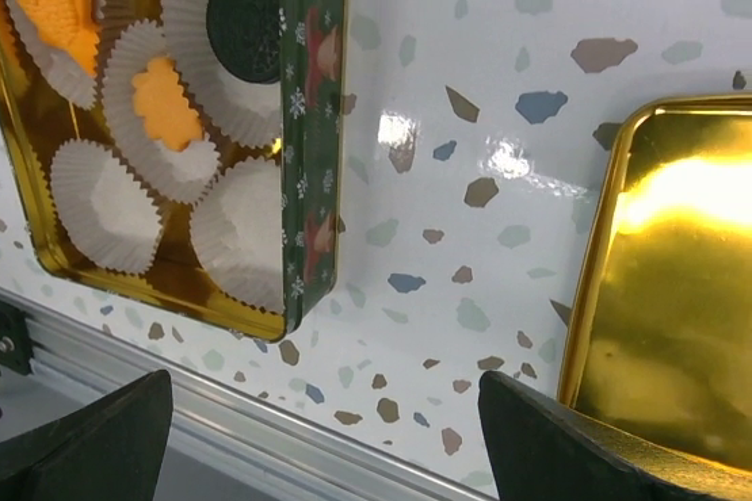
> Along the gripper's pointing direction, how far is the fingertip plane from the white paper cup @ (x=111, y=220)?
(A) 27.0 centimeters (B) 16.4 centimeters (C) 44.5 centimeters
B
> What direction, left or right, puts the gripper in line with the white paper cup @ (x=111, y=220)?
(A) right (B) left
B
